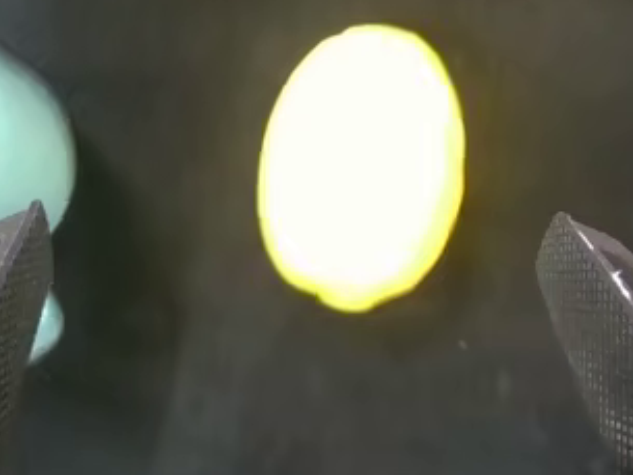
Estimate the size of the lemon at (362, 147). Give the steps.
Real span ~ 8.4 cm
Opposite edges: (353, 312), (370, 22)
Span in pixels = sqrt((370 - 353)**2 + (312 - 22)**2) = 290 px
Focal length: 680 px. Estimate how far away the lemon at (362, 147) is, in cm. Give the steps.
Distance = focal length * real span / span in pixels = 680 * 8.4 / 290 = 19.7 cm
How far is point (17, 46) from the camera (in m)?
0.237
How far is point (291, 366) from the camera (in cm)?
23.7
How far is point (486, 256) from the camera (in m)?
0.236
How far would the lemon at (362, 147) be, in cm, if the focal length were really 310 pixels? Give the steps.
Distance = focal length * real span / span in pixels = 310 * 8.4 / 290 = 9.0 cm
